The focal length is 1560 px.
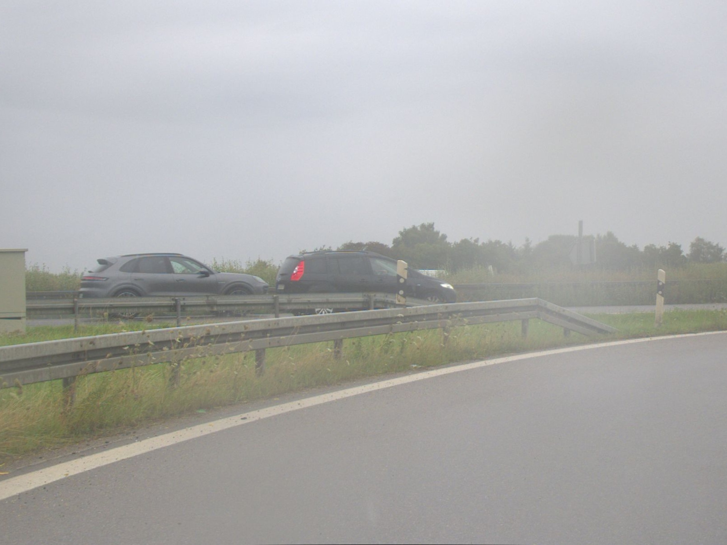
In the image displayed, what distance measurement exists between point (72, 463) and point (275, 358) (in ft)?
20.0

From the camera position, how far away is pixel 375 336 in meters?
18.7

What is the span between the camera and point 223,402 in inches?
547

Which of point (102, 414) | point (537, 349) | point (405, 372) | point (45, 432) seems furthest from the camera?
point (537, 349)

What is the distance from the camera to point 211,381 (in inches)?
585

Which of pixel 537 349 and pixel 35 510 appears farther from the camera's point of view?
pixel 537 349

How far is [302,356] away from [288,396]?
352 centimetres

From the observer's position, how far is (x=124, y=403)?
12.2 meters

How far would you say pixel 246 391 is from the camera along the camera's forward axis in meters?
14.9

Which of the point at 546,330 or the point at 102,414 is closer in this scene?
the point at 102,414

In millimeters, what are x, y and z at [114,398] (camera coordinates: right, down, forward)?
(-1952, 979, 12211)

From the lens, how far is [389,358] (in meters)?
19.2

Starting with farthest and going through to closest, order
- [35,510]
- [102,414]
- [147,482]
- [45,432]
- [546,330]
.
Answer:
[546,330], [102,414], [45,432], [147,482], [35,510]

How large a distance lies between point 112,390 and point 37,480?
280 cm

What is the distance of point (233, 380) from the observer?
607 inches

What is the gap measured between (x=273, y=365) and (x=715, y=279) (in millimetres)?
34634

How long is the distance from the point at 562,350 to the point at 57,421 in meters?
12.1

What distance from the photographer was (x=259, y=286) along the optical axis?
3573 centimetres

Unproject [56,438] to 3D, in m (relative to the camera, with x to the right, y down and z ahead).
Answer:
(-2.23, 1.20, 11.34)

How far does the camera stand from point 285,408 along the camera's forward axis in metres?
14.2

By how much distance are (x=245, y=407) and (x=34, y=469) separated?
4318mm

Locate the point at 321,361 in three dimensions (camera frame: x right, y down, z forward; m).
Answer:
(-0.48, 1.00, 17.64)
